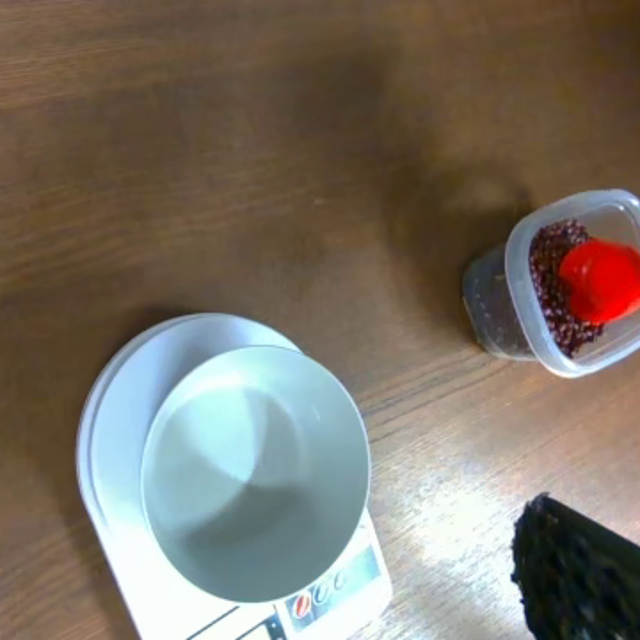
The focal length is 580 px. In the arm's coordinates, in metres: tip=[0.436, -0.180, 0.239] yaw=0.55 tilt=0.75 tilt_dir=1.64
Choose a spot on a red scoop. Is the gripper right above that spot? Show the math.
Red scoop: at (603, 272)
Spot straight below the gripper: (84, 459)
Error right in the picture: about 0.343 m
Error up in the picture: about 0.130 m
Picture right, in the arm's axes = (cos(yaw), sin(yaw)) = (cos(0.55), sin(0.55)) = (0.853, 0.523)
Picture up, in the arm's axes = (-sin(yaw), cos(yaw)) = (-0.523, 0.853)
Move = error right * picture right + error up * picture up = 0.343 * (0.853, 0.523) + 0.130 * (-0.523, 0.853) = (0.225, 0.290) m
Goal = tip + move = (0.436, -0.180) + (0.225, 0.290) = (0.661, 0.110) m
Distance to move = sqrt(0.225^2 + 0.290^2) = 0.367 m
Lined up (within 0.02 m)? 0.367 >= 0.02, so no
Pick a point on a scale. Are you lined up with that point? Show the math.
Scale: at (176, 612)
Spot straight below the gripper: (84, 459)
Error right in the picture: about 0.054 m
Error up in the picture: about -0.080 m
Picture right, in the arm's axes = (cos(yaw), sin(yaw)) = (cos(0.55), sin(0.55)) = (0.853, 0.523)
Picture up, in the arm's axes = (-sin(yaw), cos(yaw)) = (-0.523, 0.853)
Move = error right * picture right + error up * picture up = 0.054 * (0.853, 0.523) + (-0.080) * (-0.523, 0.853) = (0.088, -0.040) m
Goal = tip + move = (0.436, -0.180) + (0.088, -0.040) = (0.524, -0.220) m
Distance to move = sqrt(0.088^2 + (-0.040)^2) = 0.097 m
Lined up (within 0.02 m)? 0.097 >= 0.02, so no
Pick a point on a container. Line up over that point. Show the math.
Container: at (512, 335)
Spot straight below the gripper: (84, 459)
Error right in the picture: about 0.290 m
Error up in the picture: about 0.086 m
Picture right, in the arm's axes = (cos(yaw), sin(yaw)) = (cos(0.55), sin(0.55)) = (0.853, 0.523)
Picture up, in the arm's axes = (-sin(yaw), cos(yaw)) = (-0.523, 0.853)
Move = error right * picture right + error up * picture up = 0.290 * (0.853, 0.523) + 0.086 * (-0.523, 0.853) = (0.202, 0.225) m
Goal = tip + move = (0.436, -0.180) + (0.202, 0.225) = (0.638, 0.045) m
Distance to move = sqrt(0.202^2 + 0.225^2) = 0.302 m
Lined up to begin with (within 0.02 m)? 0.302 >= 0.02, so no
